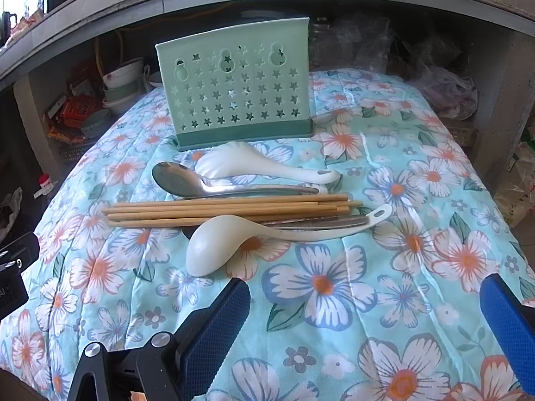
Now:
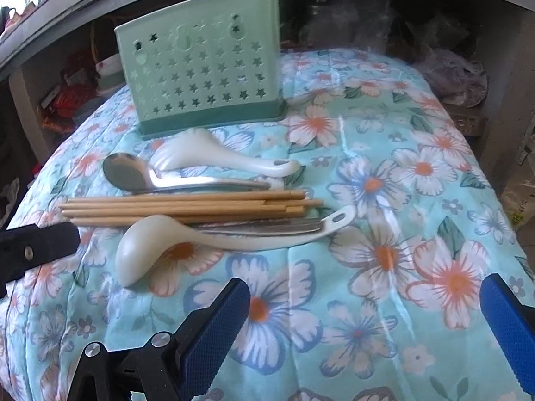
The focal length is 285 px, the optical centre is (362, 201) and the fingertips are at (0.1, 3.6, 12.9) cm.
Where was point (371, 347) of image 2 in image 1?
[414, 306]
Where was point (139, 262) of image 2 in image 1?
[217, 254]
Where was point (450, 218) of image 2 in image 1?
[458, 214]
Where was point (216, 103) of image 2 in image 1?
[254, 120]
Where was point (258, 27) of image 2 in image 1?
[296, 56]
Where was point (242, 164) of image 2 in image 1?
[288, 173]
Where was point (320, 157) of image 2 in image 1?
[352, 167]
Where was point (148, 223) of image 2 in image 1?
[220, 221]
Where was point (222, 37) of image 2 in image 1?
[263, 62]
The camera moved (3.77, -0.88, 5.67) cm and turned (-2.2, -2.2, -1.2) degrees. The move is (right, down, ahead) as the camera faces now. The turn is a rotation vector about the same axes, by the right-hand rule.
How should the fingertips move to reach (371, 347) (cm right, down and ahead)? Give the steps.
Same point in image 1: (414, 306)
Lens distortion: large, but it has little effect on this depth
With the camera's turn undone = (414, 306) rotated by (2.2, 2.2, 1.2) degrees = (423, 296)
Parallax in x = 423 - 371 = 52 px
Pixels from centre = 423 - 362 = 61 px
Depth = (focal length * move right - pixels from centre * move ahead) / parallax = (285 * 3.77 - 61 * 5.67) / 52 = (1074.45 - 345.87) / 52 = 728.58 / 52 = 14.0 cm
Right of the camera ≈ 0.5 cm
Down from the camera ≈ 8.0 cm
From the fingertips = (right, down, depth) - fingertips = (0.5, 8.0, 14.0) - (0.1, 3.6, 12.9) = (0.4, 4.4, 1.1) cm
Between the fingers? no
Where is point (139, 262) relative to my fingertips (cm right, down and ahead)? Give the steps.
Same point in image 1: (217, 254)
Lens distortion: too large to triangulate
Depth ≈ 12.7 cm
Right of the camera ≈ -13.2 cm
Down from the camera ≈ 3.6 cm
From the fingertips = (right, down, depth) - fingertips = (-13.2, 3.6, 12.7) - (0.1, 3.6, 12.9) = (-13.3, 0.0, -0.2) cm
Between the fingers? no
